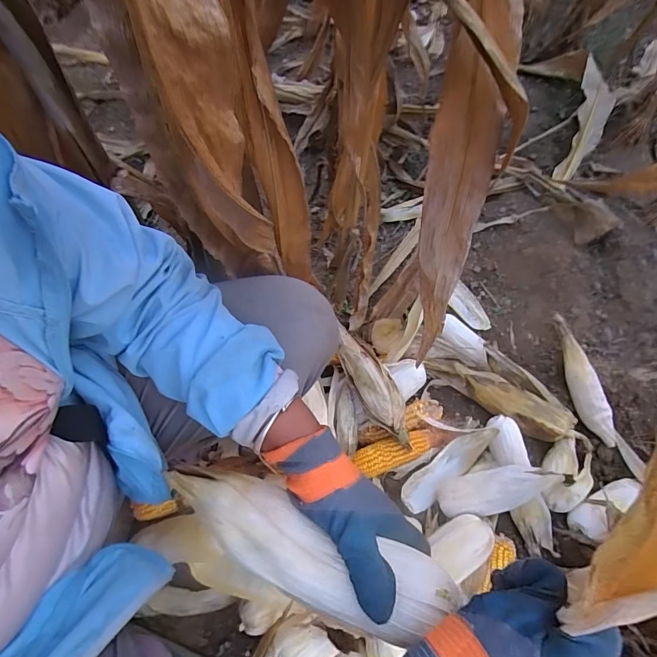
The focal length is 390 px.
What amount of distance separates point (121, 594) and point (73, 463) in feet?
0.398

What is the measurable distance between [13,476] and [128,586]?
0.501ft

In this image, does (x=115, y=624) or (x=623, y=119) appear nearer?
(x=115, y=624)

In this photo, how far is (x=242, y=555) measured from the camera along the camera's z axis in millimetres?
303

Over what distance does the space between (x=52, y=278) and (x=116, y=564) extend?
28.2 cm

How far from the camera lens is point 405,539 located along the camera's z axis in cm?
31.4

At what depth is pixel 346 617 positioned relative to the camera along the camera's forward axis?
27.6cm

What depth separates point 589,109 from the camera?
1.088 metres

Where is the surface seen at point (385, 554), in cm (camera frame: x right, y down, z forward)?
(4.2, 16.8, 28.8)

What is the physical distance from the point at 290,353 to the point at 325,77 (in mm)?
1399

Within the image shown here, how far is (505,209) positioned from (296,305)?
2.755ft

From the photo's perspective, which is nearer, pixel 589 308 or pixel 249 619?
pixel 249 619

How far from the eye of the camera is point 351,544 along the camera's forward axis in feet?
0.908

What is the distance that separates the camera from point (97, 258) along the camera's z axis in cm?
27.3

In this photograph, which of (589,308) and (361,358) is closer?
(361,358)

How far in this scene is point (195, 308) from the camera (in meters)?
0.333

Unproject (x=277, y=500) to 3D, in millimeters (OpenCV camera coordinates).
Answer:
(-42, 142, 319)

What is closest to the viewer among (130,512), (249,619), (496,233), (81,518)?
(81,518)

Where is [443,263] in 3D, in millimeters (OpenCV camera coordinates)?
(133, -75, 447)

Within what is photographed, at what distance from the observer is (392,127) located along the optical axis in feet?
3.504

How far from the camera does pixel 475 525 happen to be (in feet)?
1.968

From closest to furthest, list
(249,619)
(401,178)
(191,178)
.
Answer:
1. (191,178)
2. (249,619)
3. (401,178)

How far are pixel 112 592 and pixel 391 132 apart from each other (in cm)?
114.2
